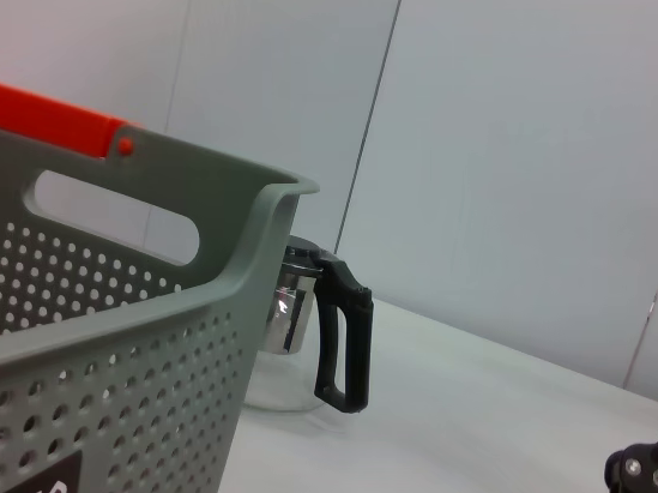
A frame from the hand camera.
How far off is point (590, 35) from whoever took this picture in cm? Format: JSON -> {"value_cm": 83.3}
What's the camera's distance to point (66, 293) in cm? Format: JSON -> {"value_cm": 40.3}
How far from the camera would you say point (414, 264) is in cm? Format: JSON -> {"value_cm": 94.3}
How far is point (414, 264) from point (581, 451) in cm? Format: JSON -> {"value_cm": 37.0}
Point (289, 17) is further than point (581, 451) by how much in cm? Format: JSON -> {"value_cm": 21.7}
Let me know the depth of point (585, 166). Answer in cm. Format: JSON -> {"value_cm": 84.9}
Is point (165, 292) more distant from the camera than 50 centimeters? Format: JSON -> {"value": false}
